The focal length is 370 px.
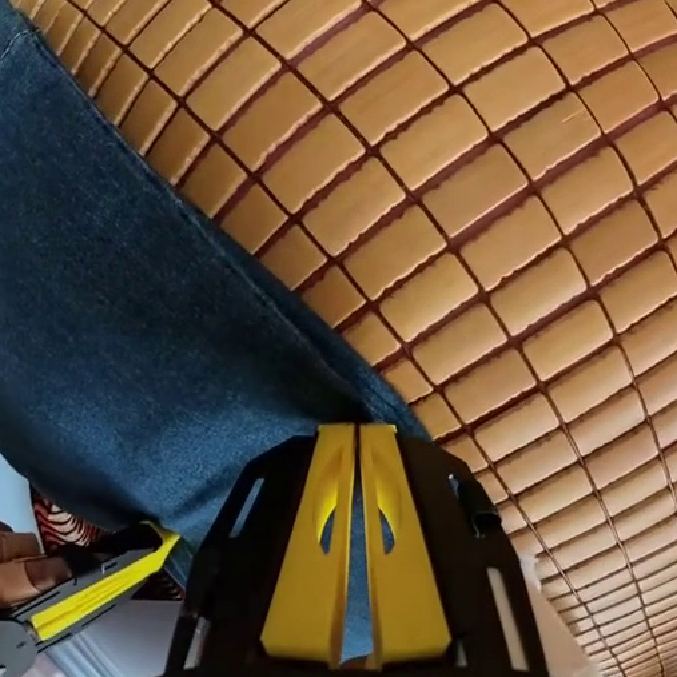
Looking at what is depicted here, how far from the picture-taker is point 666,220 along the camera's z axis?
120mm

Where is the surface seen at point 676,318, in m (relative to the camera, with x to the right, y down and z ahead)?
(0.153, -0.017, 0.129)

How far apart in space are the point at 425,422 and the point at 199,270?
12.4 centimetres

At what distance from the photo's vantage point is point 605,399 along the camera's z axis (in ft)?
0.48

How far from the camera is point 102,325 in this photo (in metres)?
0.17

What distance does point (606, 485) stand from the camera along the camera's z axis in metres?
0.16

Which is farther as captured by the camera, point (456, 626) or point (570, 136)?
point (570, 136)

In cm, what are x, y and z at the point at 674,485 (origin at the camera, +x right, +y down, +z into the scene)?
(19.4, 7.4, 14.7)

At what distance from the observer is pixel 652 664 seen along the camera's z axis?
0.597 ft

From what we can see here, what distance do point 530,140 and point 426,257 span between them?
0.07m

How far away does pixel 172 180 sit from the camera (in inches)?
6.32

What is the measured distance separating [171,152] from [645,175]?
0.676 ft

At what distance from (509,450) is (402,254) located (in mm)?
107

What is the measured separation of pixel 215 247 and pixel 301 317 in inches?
1.81

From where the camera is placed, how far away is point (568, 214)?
0.434 ft

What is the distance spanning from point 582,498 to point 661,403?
0.07 m

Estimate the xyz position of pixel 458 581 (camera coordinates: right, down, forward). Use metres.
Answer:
(0.023, 0.046, 0.059)

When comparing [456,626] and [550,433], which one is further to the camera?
[550,433]

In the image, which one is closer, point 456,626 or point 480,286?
point 456,626

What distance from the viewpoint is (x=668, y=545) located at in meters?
0.15

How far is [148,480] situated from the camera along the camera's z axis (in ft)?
0.64
